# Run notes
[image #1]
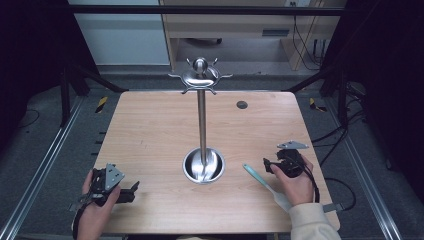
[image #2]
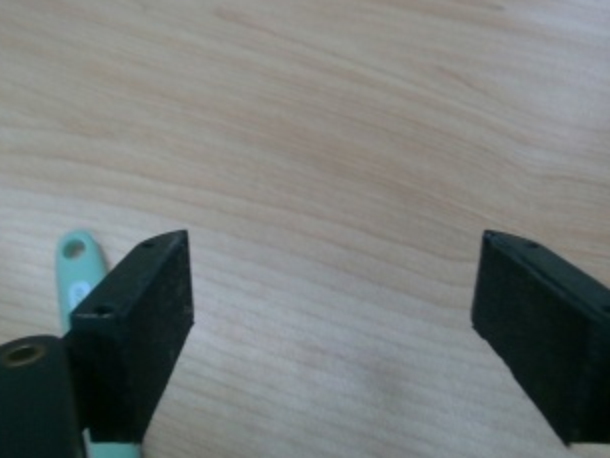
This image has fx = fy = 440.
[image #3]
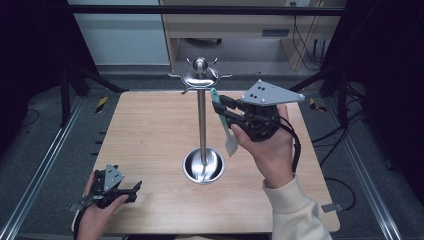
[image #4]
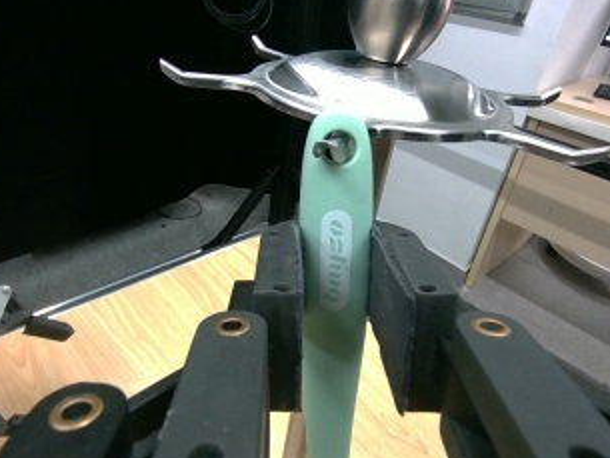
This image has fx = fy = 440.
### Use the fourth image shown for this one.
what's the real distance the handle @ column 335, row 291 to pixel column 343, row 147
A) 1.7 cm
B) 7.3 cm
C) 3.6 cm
C) 3.6 cm

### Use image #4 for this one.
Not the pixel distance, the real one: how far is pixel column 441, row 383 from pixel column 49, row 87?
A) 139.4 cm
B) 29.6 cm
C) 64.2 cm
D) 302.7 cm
A) 139.4 cm

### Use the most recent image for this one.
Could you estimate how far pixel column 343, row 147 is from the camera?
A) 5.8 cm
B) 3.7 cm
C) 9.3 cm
C) 9.3 cm

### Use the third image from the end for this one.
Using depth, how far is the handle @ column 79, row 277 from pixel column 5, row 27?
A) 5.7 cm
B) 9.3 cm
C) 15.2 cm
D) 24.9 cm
C) 15.2 cm

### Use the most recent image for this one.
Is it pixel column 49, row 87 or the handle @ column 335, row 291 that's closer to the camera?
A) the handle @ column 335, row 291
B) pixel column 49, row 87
A) the handle @ column 335, row 291

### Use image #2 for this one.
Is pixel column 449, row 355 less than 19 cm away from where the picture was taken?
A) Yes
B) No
A) Yes

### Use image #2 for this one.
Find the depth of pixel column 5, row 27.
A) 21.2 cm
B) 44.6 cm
A) 21.2 cm

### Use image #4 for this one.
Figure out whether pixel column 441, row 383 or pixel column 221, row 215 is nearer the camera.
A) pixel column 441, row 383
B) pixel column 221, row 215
A) pixel column 441, row 383

